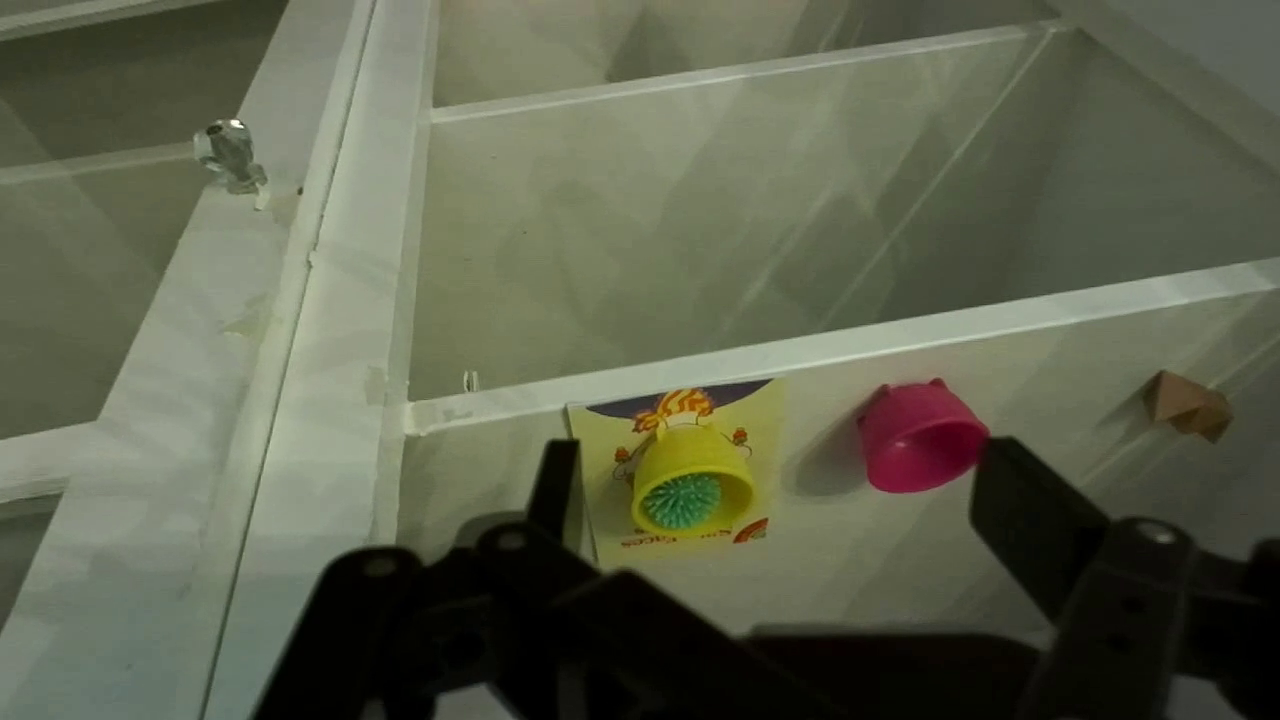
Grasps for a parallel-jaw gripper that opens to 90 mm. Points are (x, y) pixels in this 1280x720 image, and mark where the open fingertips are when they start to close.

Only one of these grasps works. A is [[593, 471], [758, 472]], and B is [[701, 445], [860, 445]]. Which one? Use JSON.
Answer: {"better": "A", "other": "finger_hits_object"}

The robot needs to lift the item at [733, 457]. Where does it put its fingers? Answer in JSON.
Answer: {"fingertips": [[604, 480], [763, 441]]}

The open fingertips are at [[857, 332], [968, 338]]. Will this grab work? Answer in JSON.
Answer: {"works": false, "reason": "misses"}

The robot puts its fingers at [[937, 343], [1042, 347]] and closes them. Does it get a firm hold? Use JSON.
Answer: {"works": false, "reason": "misses"}

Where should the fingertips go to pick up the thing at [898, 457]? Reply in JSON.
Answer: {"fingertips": [[831, 449], [981, 381]]}

